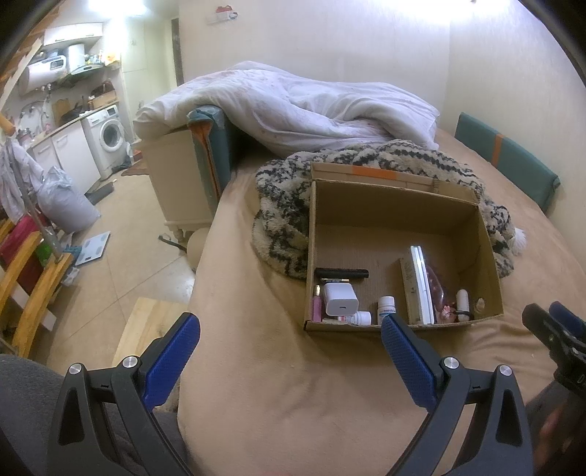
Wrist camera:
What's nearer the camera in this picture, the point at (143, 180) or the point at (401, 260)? The point at (401, 260)
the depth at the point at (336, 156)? 493 mm
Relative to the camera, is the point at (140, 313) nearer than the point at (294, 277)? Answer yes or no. No
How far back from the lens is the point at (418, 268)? 293 mm
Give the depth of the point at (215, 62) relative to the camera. 1160 mm
